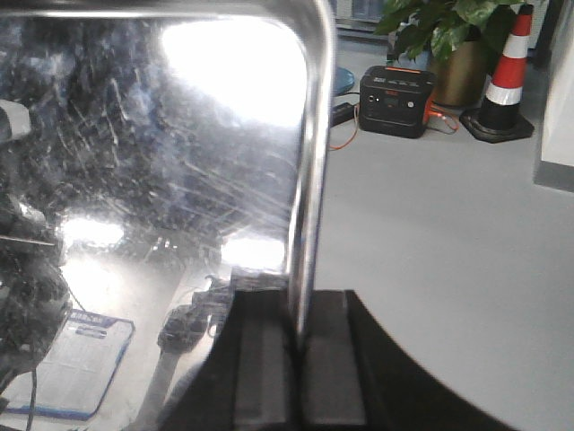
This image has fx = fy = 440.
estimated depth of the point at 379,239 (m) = 1.624
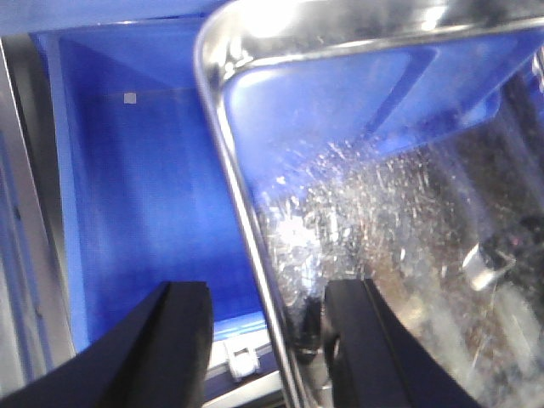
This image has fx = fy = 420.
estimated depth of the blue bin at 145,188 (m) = 0.669
